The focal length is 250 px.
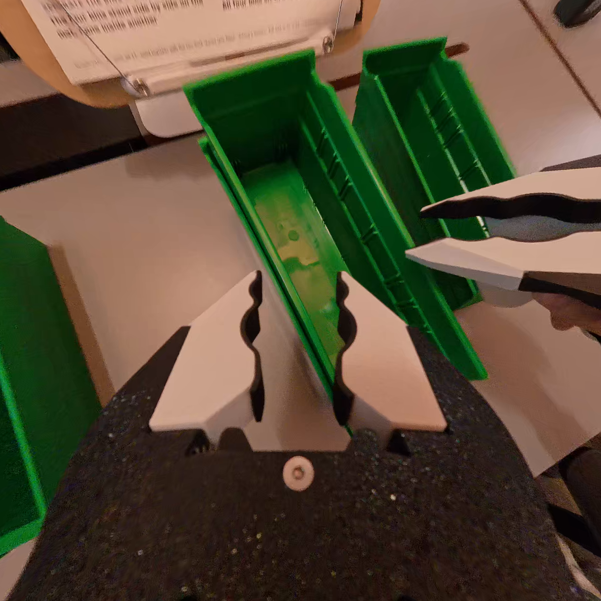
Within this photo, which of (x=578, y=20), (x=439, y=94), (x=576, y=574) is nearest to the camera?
(x=439, y=94)

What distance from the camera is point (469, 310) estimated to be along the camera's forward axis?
337 millimetres

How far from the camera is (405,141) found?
0.252 meters

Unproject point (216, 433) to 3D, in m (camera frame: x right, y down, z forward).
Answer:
(-0.022, 0.034, 0.064)

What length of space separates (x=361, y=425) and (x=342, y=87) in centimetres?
47.5

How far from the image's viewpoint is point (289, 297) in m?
0.189

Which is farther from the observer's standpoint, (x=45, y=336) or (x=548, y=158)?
(x=548, y=158)

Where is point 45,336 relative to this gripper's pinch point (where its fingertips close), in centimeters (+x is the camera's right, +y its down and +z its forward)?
(-23.7, 4.8, 8.2)

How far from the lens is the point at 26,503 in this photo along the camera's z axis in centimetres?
24.6

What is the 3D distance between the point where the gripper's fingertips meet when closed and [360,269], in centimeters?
12.7

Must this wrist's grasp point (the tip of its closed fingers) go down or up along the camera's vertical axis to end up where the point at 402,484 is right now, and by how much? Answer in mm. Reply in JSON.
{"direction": "down", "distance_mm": 50}

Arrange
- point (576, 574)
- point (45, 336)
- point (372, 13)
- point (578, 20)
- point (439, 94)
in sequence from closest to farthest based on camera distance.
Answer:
point (45, 336)
point (372, 13)
point (439, 94)
point (576, 574)
point (578, 20)

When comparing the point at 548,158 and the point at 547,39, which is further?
the point at 547,39

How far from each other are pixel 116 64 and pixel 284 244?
0.685ft

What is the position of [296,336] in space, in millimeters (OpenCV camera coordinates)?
(-5, 45, 309)

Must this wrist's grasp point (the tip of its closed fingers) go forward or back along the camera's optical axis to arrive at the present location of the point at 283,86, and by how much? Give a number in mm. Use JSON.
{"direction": "forward", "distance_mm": 55}

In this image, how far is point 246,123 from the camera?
224 mm

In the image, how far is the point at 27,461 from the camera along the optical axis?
0.172 m

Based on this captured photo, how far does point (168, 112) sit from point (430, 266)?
39.0 cm

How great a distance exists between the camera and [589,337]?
13.68 inches

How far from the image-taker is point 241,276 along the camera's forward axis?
1.033 ft

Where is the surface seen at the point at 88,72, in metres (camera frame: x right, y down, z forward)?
(-0.179, -0.193, 0.213)

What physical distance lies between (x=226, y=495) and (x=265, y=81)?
0.256 meters

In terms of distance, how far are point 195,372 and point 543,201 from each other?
203mm

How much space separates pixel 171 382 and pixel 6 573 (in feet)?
1.229

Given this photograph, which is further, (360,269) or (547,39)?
(547,39)

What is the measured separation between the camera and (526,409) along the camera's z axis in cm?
32.0
